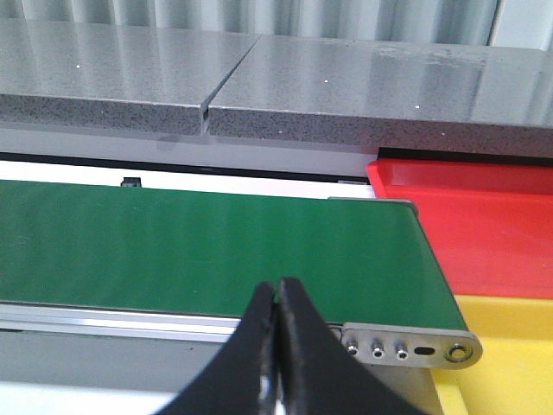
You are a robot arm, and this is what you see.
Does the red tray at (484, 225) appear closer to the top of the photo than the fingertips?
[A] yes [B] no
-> [A]
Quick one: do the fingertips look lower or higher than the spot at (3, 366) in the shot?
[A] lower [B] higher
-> [B]
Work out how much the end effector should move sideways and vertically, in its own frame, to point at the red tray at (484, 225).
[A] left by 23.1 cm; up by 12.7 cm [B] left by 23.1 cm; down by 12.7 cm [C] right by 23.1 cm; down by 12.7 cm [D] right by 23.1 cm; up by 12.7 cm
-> [C]
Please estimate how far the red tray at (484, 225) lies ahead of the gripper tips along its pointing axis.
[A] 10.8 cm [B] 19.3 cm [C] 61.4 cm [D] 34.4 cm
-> [D]
